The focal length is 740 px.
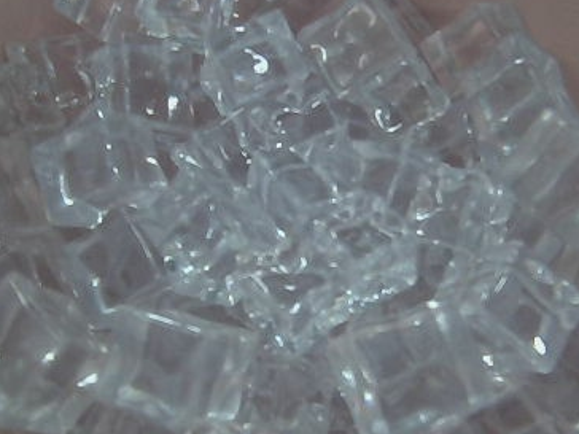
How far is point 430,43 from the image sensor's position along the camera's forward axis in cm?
22.2

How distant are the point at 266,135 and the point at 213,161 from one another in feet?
0.06

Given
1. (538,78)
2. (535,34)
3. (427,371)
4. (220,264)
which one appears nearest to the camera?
(427,371)

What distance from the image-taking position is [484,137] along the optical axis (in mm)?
201

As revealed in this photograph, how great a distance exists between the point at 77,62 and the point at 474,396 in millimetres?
139

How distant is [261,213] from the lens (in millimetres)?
184

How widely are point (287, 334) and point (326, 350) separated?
0.45 inches

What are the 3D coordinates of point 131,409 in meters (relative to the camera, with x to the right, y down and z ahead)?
(-0.031, 0.038, 0.145)

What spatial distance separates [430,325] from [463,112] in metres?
0.08

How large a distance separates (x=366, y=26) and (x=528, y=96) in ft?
0.16

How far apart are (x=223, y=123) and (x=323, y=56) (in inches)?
1.46

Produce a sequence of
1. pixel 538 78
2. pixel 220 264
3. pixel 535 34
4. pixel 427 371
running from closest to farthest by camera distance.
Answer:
pixel 427 371
pixel 220 264
pixel 538 78
pixel 535 34

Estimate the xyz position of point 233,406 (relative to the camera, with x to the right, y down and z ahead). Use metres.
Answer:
(-0.012, 0.039, 0.149)

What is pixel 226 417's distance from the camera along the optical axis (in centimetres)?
14.7

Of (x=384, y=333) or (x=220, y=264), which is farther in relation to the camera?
(x=220, y=264)

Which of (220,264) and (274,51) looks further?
(274,51)

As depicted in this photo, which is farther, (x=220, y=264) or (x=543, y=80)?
(x=543, y=80)

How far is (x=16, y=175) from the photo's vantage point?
0.609ft

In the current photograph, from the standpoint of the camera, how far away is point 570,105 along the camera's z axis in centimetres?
19.8

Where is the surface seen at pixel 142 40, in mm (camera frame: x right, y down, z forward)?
(-41, -49, 211)

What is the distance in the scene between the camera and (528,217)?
7.15 inches

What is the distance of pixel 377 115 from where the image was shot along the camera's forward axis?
8.25 inches

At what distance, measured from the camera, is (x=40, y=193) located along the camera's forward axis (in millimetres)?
186
